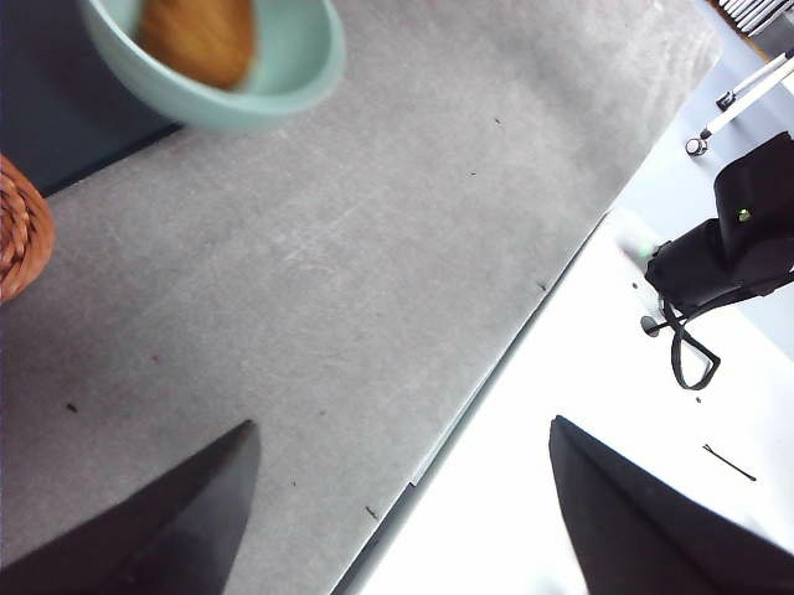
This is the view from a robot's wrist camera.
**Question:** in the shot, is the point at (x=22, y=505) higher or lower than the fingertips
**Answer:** lower

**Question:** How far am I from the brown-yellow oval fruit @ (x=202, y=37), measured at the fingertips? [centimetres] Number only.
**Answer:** 29.4

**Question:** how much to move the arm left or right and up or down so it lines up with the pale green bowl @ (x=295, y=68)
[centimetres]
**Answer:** 7.2 to the left, 8.2 up

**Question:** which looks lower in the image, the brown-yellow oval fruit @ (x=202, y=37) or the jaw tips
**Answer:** the jaw tips

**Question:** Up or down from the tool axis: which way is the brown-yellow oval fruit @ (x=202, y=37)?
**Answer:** up

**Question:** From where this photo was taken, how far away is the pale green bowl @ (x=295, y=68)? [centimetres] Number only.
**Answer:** 36.2

